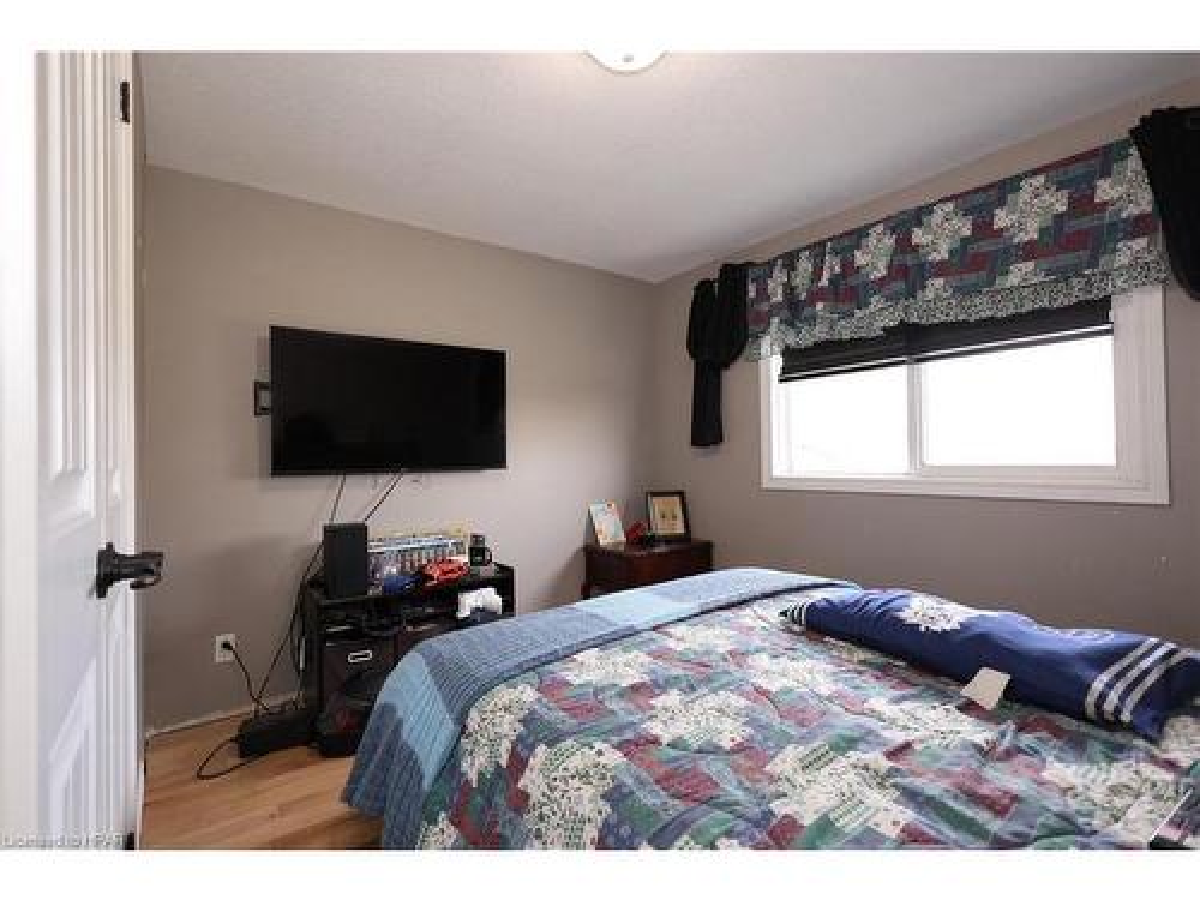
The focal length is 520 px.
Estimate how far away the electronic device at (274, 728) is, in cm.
205.3
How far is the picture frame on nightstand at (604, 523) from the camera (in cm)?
339.7
